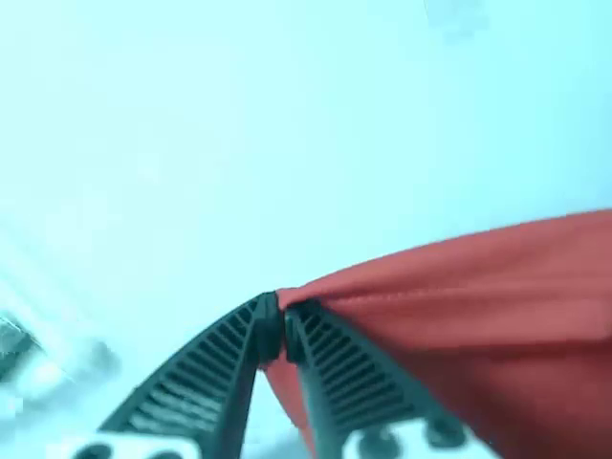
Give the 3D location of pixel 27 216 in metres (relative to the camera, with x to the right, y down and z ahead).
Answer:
(-0.302, -0.015, 0.471)

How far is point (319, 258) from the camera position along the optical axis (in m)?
0.549

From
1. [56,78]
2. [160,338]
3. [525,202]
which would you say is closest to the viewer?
[56,78]

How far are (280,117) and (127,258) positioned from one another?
0.242 metres

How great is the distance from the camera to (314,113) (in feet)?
1.638

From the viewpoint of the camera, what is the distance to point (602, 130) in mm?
589

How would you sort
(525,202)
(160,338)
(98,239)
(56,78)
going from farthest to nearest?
(525,202)
(160,338)
(98,239)
(56,78)

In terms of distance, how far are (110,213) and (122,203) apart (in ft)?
0.061

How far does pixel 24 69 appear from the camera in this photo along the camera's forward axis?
427 millimetres

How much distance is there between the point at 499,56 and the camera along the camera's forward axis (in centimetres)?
53.9

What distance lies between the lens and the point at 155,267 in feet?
1.689

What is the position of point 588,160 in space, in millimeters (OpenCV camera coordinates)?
(393, -97, 598)

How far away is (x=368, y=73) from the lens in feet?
1.653

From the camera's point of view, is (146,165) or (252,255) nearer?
(146,165)

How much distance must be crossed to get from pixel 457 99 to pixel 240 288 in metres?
0.359

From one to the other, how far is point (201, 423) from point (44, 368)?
0.519 m

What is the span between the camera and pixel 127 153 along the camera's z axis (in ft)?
1.531

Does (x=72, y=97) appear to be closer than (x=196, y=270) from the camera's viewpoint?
Yes

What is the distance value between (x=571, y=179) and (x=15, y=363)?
2.445 ft

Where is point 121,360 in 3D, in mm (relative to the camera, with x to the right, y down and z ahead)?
(-226, 162, 536)

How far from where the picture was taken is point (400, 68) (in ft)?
1.676

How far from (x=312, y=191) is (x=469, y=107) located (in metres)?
0.227
